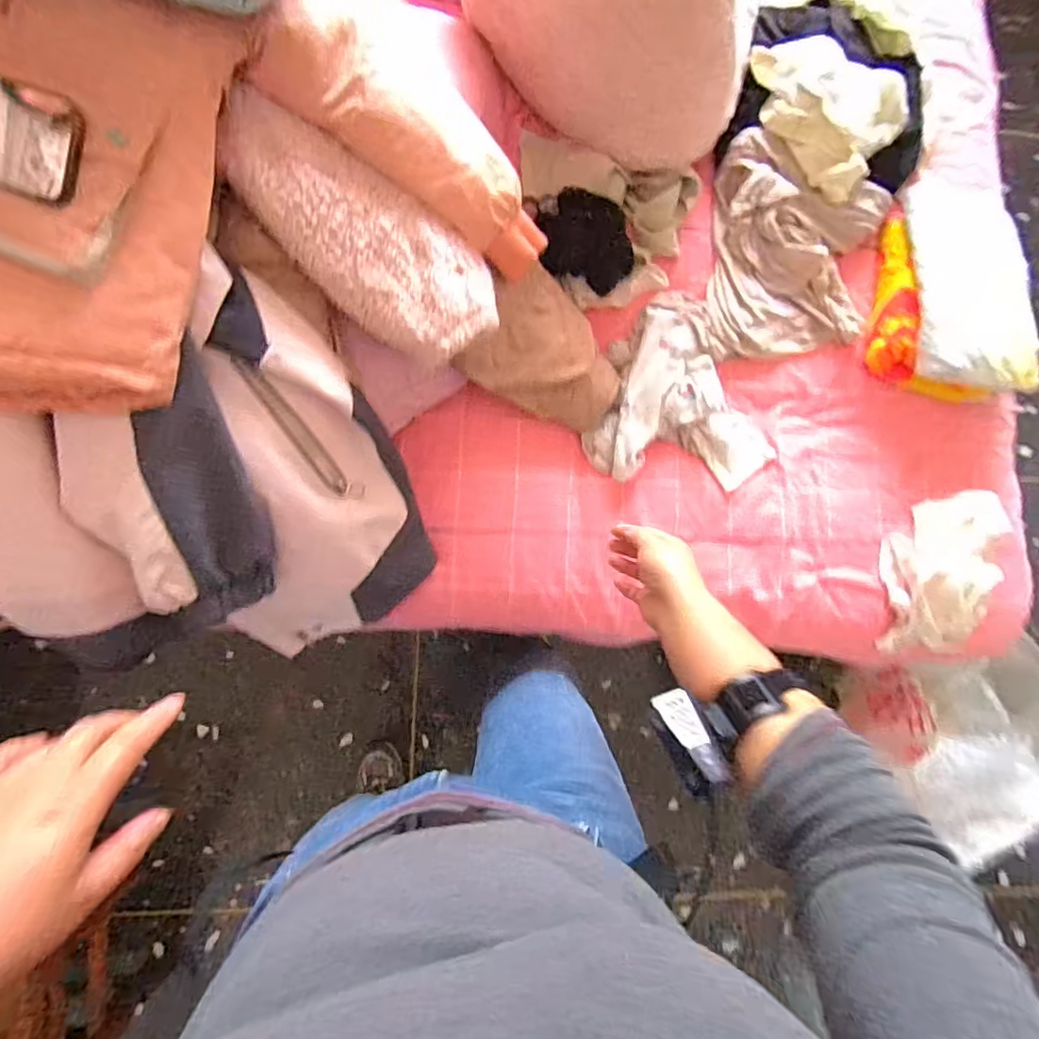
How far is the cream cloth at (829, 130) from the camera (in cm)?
73.6
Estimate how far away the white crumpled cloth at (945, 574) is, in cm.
72.8
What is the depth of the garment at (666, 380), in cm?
72.1
